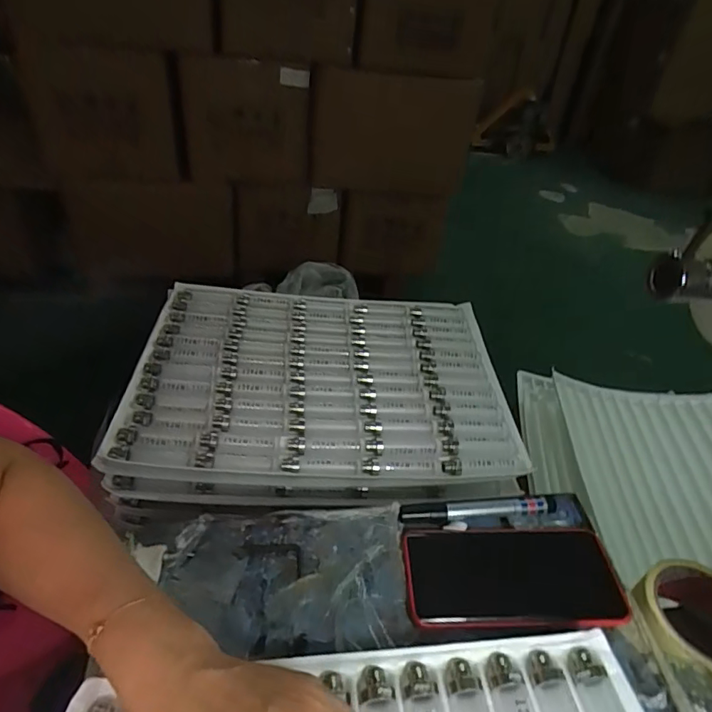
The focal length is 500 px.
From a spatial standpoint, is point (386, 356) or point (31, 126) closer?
point (386, 356)

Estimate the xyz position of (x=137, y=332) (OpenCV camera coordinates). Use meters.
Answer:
(-0.800, -0.087, 1.820)

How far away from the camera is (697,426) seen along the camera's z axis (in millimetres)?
930

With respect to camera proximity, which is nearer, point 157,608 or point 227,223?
point 157,608

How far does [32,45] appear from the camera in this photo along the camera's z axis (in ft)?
4.267

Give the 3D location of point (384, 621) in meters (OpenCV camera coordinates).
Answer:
(0.021, 0.194, 0.364)

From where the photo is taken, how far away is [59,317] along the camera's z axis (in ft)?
5.921

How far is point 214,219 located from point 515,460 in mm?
1292

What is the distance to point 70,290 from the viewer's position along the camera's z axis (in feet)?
5.797

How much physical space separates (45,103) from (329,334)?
1262 mm

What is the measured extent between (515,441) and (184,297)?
497 mm

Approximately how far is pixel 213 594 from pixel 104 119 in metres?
1.452

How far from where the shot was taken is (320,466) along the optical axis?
52.6 centimetres

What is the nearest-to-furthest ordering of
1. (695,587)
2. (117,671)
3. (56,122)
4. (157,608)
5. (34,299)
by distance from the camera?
(117,671) → (157,608) → (695,587) → (56,122) → (34,299)

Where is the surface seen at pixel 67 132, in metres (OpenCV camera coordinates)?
(-0.826, -0.638, 1.425)

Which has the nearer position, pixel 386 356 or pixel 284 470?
pixel 284 470

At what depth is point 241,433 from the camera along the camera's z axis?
546 mm

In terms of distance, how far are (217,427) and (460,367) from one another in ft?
1.078

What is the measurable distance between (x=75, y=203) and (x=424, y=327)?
1.352m

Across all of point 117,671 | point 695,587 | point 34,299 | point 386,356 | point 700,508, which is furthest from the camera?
point 34,299

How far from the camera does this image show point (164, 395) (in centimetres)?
57.6

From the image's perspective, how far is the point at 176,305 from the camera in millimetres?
718

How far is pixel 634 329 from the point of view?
1.641 meters
